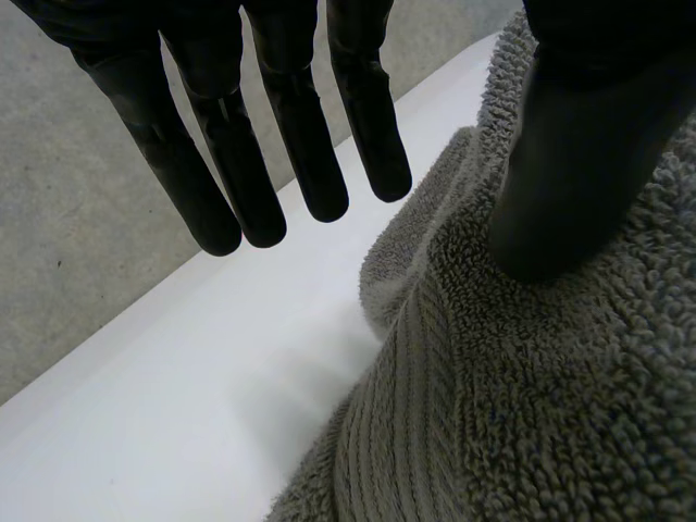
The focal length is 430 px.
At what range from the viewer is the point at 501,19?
0.935 metres

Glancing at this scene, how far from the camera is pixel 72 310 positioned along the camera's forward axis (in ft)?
1.846

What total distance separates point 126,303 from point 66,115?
25.6 cm

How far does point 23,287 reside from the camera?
1.747 ft

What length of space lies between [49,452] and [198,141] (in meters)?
0.441

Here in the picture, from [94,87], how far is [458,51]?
679mm

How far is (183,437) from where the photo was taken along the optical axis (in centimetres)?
26.2

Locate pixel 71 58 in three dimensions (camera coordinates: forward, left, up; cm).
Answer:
(53.2, 35.0, 26.0)

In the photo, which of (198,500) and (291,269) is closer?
(198,500)

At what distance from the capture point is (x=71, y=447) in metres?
0.317

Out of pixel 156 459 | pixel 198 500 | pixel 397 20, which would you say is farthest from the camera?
pixel 397 20

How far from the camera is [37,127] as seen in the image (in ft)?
1.713

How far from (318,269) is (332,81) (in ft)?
1.554

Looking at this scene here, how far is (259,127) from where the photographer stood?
671mm

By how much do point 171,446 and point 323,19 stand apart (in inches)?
27.21

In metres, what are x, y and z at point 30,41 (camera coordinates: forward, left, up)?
(0.509, 0.382, 0.268)

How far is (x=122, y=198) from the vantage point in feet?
1.906

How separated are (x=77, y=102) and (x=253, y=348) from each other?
1.470ft

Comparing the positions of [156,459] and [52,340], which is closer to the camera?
[156,459]

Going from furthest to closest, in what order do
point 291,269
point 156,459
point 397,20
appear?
point 397,20
point 291,269
point 156,459

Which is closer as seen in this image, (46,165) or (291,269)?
(291,269)

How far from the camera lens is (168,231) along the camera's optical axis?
61.7cm

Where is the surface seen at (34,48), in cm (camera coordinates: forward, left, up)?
(51.2, 38.0, 26.2)
